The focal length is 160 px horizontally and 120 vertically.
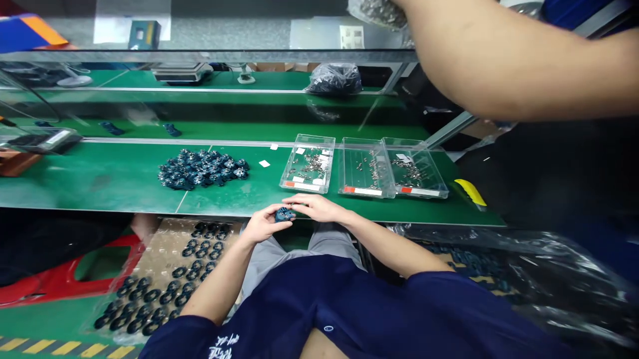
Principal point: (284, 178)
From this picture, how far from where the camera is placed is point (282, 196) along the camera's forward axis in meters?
0.538

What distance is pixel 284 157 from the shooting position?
25.82 inches

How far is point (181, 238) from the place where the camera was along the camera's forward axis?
799 mm

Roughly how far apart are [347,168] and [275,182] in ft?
0.960

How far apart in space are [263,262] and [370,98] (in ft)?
4.319

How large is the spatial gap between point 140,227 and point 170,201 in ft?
1.907

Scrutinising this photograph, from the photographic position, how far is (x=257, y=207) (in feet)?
1.677

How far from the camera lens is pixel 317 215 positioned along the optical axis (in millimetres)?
339

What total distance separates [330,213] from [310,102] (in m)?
1.072

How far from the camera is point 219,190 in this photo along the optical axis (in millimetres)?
560

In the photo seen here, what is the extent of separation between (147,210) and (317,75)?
1.179m

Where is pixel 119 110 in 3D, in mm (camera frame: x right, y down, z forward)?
(-1657, -902, 1572)

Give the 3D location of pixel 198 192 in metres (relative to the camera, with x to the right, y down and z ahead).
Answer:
(-0.302, 0.067, 0.558)

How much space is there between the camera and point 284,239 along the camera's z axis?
42.85 inches

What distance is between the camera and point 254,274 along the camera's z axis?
0.498m

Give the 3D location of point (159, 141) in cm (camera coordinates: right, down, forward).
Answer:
(-60.7, -23.9, 76.6)

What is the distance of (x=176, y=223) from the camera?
848 millimetres
